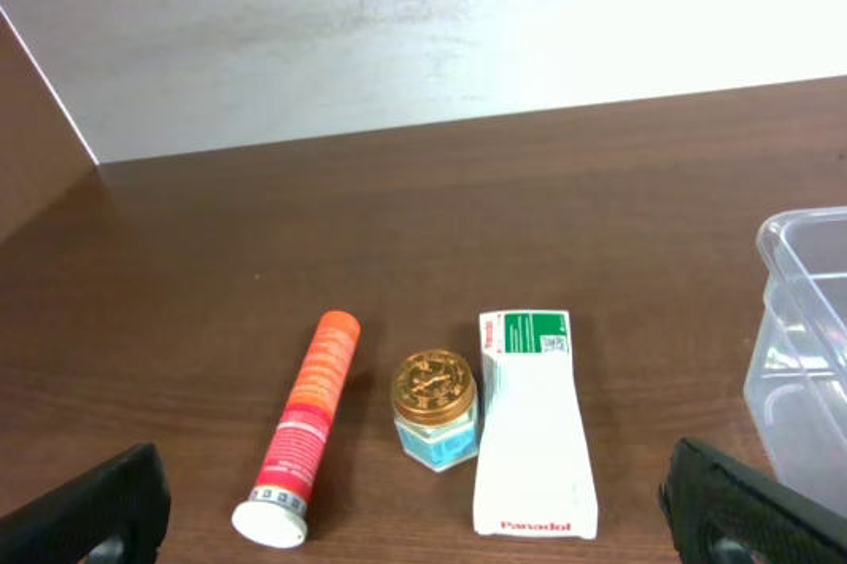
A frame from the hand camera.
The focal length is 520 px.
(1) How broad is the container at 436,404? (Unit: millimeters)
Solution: 40 mm
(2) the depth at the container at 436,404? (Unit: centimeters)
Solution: 23.6 cm
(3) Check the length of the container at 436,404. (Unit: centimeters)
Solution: 6.1 cm
